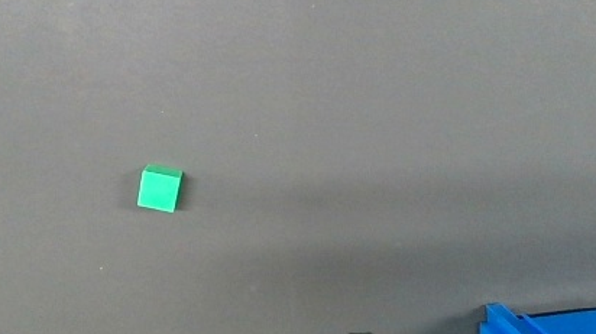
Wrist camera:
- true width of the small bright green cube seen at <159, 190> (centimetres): 3.8
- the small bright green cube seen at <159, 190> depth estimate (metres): 0.564
